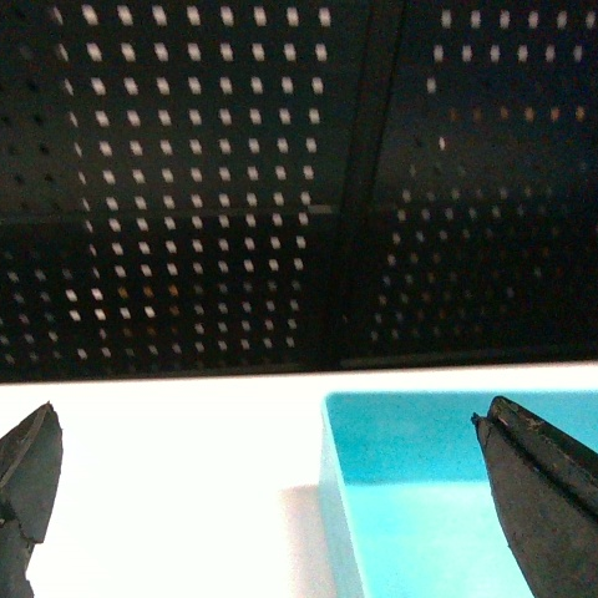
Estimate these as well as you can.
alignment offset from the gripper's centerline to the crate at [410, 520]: 0.12 m right; 0.24 m down
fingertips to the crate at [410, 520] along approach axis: 0.16 m
